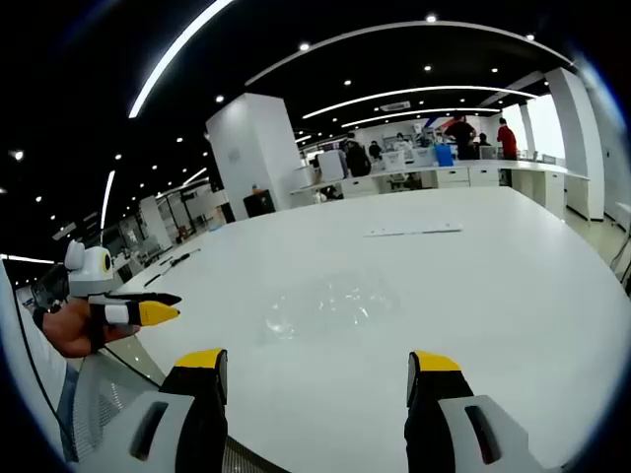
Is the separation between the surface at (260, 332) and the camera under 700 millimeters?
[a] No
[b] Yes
b
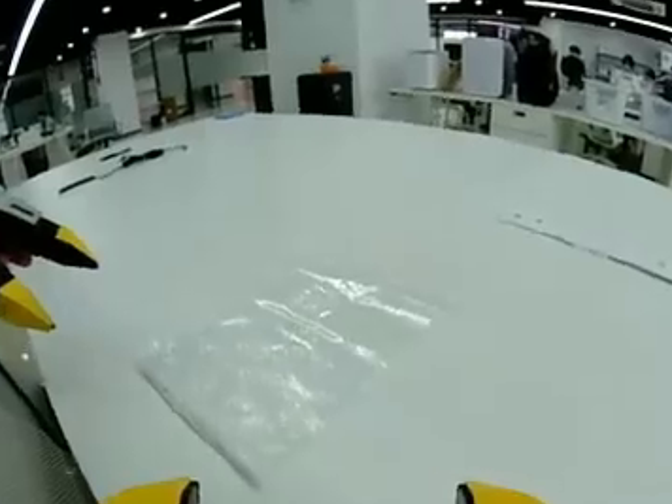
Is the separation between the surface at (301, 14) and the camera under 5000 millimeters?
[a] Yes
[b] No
a
